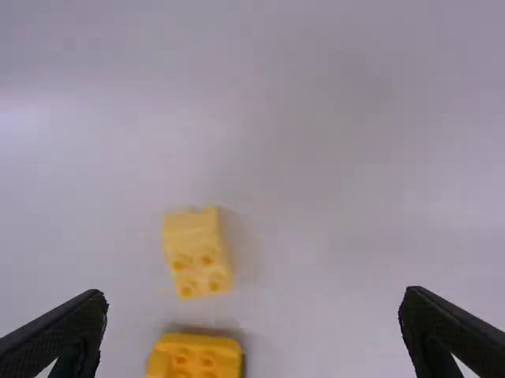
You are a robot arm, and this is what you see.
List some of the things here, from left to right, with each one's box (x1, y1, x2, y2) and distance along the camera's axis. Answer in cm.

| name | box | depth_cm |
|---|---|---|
| yellow toy brick | [146, 333, 242, 378] | 17.5 |
| yellow toy brick | [163, 207, 233, 299] | 16.3 |

